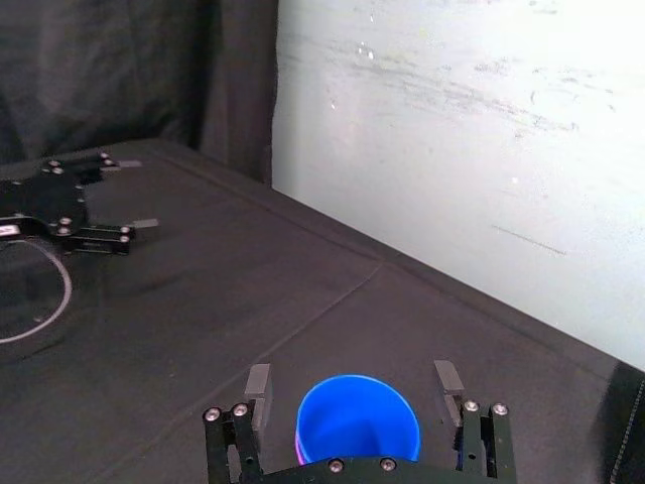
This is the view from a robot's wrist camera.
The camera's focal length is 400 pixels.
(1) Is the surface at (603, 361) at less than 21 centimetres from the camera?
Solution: No.
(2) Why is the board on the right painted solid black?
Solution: The board on the right is not black; it is whitish with dark scuff marks.
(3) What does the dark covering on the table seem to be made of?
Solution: Black fabric
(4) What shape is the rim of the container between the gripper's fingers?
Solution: The rim is round.
